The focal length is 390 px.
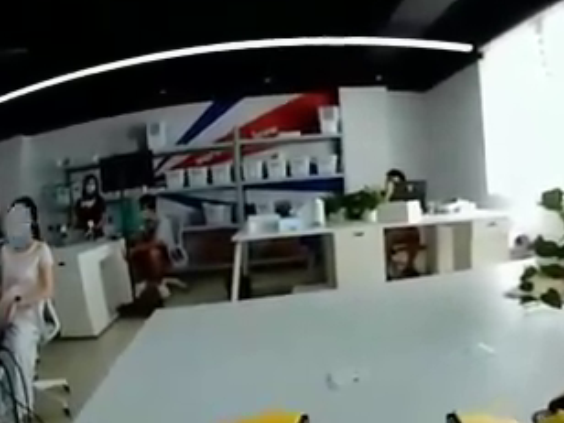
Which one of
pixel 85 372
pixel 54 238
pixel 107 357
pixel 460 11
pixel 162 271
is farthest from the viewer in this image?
pixel 54 238

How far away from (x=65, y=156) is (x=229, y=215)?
248.9 cm

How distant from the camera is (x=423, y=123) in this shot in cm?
494.3

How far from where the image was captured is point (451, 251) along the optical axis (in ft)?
10.81

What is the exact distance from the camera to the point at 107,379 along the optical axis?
0.66 m

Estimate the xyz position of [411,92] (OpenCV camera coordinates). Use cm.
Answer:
(170.2, -166.5, 492.6)

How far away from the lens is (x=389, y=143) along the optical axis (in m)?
4.89

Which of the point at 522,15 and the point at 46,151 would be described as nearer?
the point at 522,15

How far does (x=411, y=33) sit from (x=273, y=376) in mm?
4373

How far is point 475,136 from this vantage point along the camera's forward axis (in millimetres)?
4101

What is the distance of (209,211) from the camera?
4.64 metres

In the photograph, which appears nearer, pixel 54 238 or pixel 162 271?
pixel 162 271

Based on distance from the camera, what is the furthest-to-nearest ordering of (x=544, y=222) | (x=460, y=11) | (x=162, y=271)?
(x=162, y=271)
(x=460, y=11)
(x=544, y=222)

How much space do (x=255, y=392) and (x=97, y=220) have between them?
4.47 m

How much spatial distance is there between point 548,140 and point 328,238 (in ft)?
7.38

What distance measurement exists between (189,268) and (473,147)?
145.92 inches

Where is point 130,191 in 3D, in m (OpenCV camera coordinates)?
(-1.814, -0.260, 4.366)

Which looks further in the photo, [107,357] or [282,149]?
[282,149]

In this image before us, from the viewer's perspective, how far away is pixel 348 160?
4777 mm

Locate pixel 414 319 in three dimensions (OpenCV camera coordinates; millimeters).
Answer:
(304, 252, 835)

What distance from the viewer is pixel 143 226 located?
171.69 inches

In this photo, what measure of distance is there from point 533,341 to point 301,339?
488 millimetres

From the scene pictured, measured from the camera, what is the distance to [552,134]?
284.8cm
